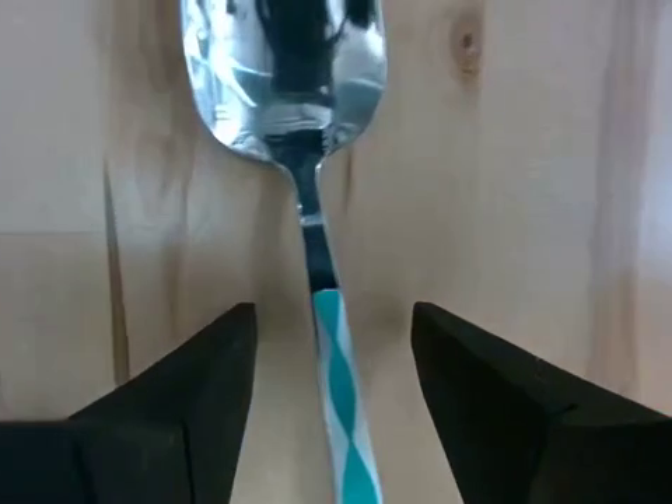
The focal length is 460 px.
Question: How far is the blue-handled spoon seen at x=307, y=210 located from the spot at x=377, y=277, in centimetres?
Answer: About 2.4 cm

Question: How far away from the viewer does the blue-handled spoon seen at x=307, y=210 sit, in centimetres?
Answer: About 10.1 cm

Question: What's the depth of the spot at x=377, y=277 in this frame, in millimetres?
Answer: About 110 mm

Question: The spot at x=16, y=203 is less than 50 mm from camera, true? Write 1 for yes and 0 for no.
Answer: 0

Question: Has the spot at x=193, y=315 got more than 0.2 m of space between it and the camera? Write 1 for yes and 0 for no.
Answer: 0

